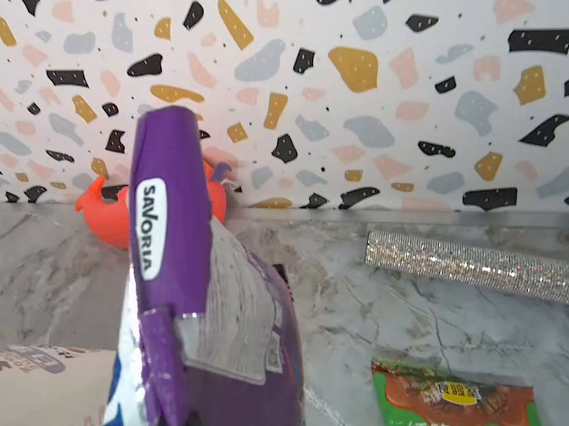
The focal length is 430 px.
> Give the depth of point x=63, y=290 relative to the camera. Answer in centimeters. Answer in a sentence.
From the lens, point x=63, y=290 is about 52.0 cm away.
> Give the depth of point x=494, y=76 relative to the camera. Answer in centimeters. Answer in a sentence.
The distance from the camera to point x=494, y=76 is 48.8 cm.
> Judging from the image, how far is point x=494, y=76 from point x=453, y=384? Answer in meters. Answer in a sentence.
The direct distance between point x=494, y=76 and point x=453, y=384 works out to 0.284 m.
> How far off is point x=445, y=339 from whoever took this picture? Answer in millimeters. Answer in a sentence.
In camera coordinates, point x=445, y=339 has a depth of 488 mm.
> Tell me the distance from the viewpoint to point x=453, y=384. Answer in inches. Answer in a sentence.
Point x=453, y=384 is at a depth of 17.1 in.
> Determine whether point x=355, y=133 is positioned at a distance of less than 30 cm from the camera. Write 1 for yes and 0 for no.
0
